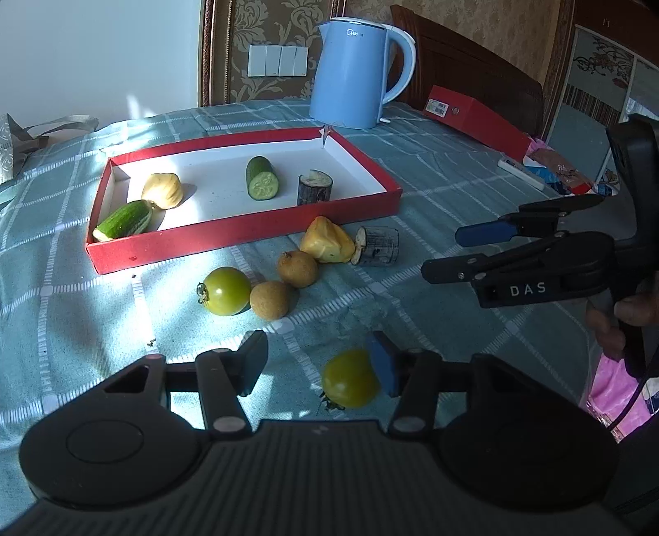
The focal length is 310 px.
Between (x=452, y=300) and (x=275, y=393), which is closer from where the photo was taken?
(x=275, y=393)

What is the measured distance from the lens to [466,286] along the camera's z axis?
26.7 centimetres

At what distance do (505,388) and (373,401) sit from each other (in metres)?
0.117

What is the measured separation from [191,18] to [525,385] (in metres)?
0.839

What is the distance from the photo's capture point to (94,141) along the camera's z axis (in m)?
0.425

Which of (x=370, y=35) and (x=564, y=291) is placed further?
(x=370, y=35)

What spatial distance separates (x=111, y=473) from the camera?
3.8 cm

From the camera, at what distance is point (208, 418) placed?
0.207 ft

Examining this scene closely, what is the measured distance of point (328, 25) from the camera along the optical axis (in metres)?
0.475

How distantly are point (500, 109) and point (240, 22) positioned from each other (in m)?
1.453

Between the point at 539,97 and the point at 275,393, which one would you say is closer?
the point at 275,393

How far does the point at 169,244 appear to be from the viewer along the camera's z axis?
229 mm

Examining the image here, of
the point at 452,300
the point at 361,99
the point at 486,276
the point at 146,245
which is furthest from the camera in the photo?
the point at 361,99

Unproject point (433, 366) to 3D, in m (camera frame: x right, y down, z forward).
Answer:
(0.036, 0.033, 0.088)

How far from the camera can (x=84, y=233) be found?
24.8cm

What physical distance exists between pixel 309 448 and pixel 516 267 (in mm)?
148

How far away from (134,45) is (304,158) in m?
0.568

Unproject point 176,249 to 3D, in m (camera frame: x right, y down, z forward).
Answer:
(-0.119, -0.010, 0.236)

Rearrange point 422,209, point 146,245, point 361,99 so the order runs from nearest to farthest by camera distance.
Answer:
point 146,245, point 422,209, point 361,99

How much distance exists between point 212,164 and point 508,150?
77.6cm

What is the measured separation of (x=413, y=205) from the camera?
1.200 feet

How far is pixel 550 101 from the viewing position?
190.6 centimetres

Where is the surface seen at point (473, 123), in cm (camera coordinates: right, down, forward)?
(38.2, -34.1, 63.6)
